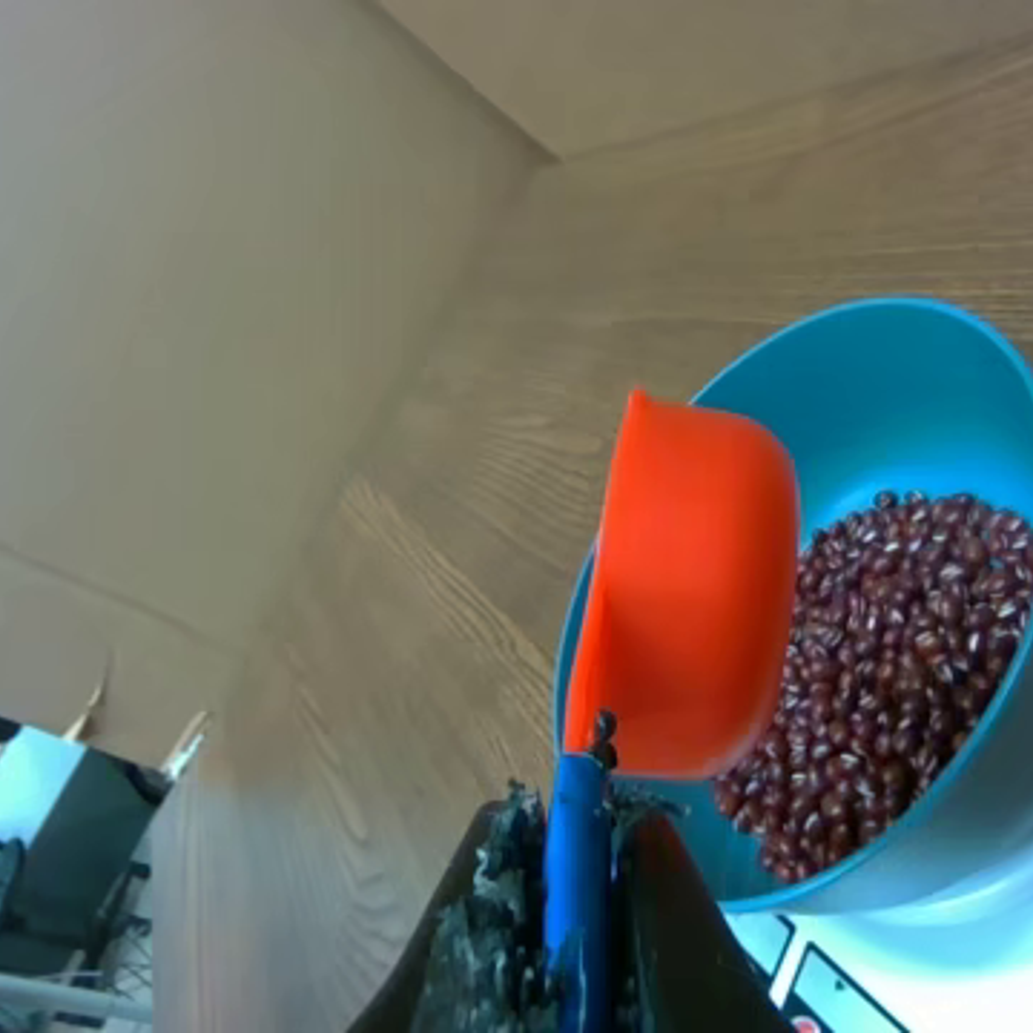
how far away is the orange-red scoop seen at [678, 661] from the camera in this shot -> ~13.7 cm
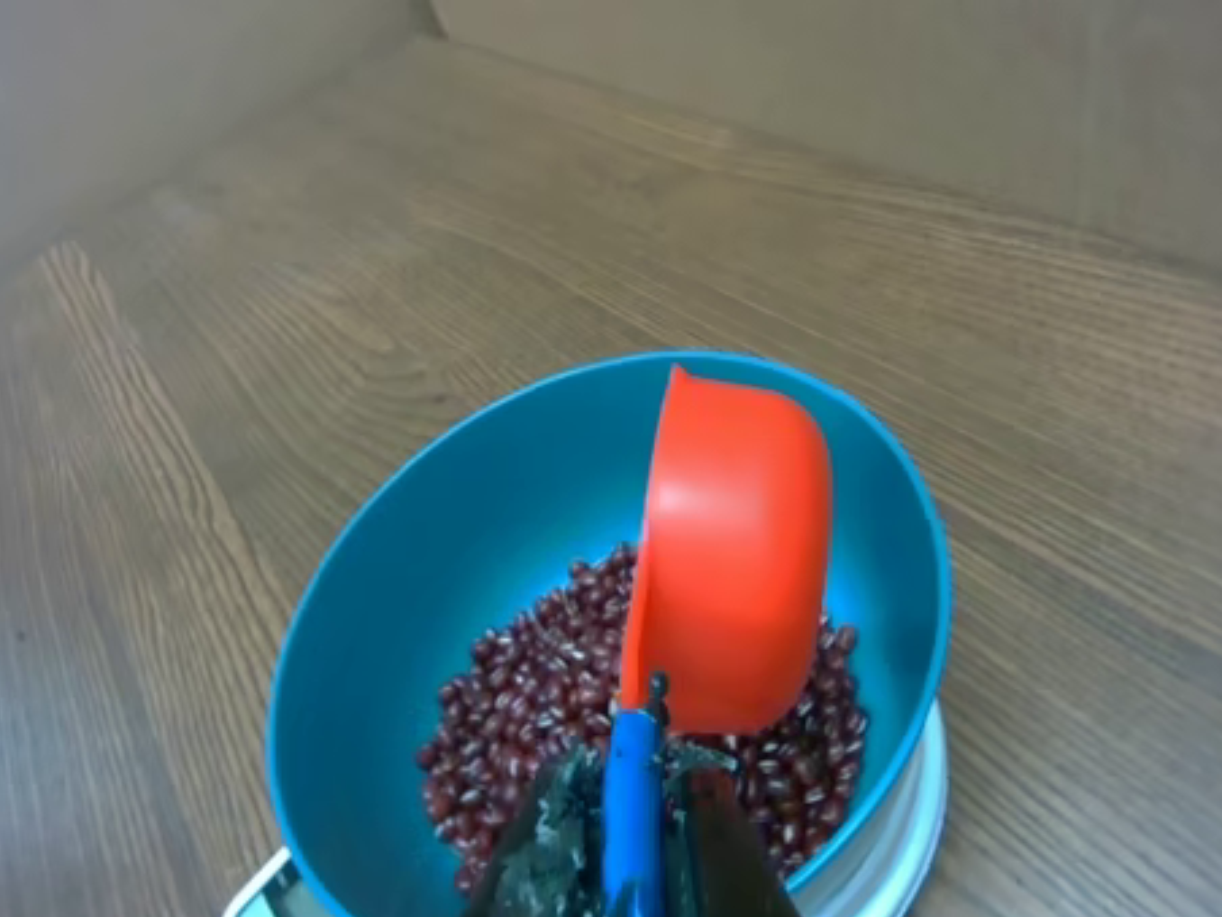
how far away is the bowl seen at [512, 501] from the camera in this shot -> ~28.0 cm
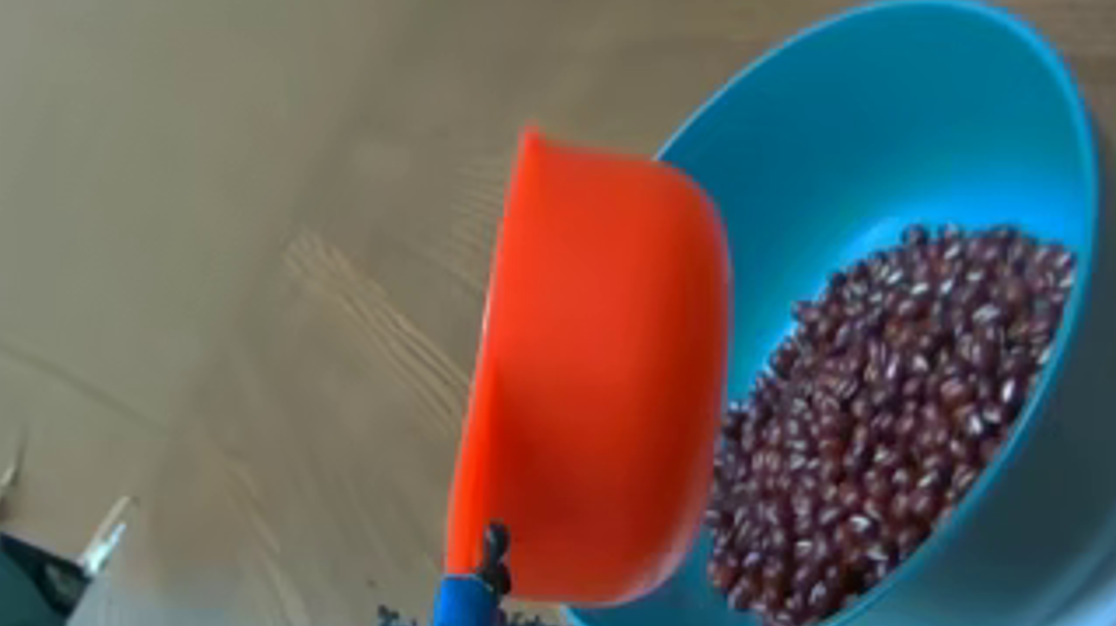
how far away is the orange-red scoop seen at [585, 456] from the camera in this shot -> ~13.6 cm
